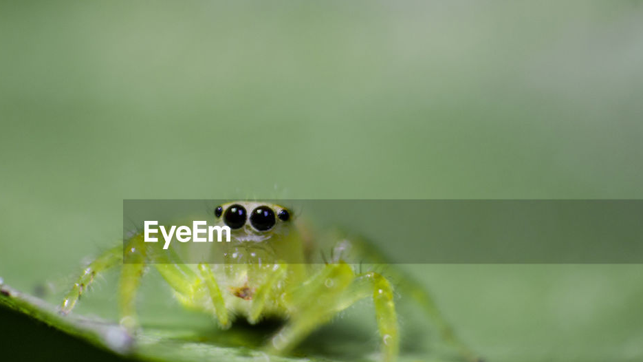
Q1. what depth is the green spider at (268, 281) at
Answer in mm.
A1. 19 mm

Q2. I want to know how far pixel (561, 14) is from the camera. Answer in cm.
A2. 3 cm

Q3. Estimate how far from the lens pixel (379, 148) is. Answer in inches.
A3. 1 in

